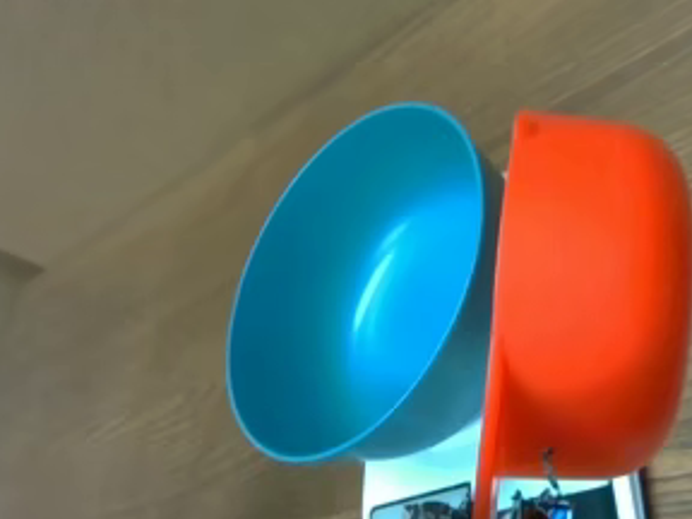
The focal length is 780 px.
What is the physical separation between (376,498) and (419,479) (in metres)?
0.032

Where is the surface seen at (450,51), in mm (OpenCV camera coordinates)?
(75, -147, 550)

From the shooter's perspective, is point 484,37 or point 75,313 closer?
point 484,37

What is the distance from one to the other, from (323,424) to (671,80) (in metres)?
0.247

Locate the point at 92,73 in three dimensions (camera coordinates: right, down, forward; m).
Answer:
(-0.211, -0.160, 0.725)

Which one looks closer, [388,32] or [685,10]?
[685,10]

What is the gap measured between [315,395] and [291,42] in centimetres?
35.5

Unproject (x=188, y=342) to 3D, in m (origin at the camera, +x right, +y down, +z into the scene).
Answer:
(-0.123, 0.068, 0.673)

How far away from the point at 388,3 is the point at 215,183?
0.839 ft

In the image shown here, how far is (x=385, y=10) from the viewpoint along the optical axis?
612mm

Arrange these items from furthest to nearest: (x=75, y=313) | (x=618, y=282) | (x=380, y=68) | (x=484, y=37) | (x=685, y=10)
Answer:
(x=75, y=313), (x=380, y=68), (x=484, y=37), (x=685, y=10), (x=618, y=282)

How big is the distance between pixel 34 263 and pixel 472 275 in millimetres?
843

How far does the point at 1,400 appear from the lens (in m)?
0.962

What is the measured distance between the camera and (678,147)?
0.360m

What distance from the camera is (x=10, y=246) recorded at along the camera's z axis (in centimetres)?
99.6

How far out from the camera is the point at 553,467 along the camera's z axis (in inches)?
3.66

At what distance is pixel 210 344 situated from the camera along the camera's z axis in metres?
0.642

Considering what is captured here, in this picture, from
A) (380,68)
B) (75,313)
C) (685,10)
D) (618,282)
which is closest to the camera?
(618,282)

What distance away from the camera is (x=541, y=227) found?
9.0 cm

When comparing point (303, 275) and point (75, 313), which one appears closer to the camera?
point (303, 275)

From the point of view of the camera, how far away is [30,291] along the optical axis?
1048 mm

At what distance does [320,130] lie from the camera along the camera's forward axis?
0.652 m

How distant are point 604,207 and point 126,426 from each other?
65.9 cm
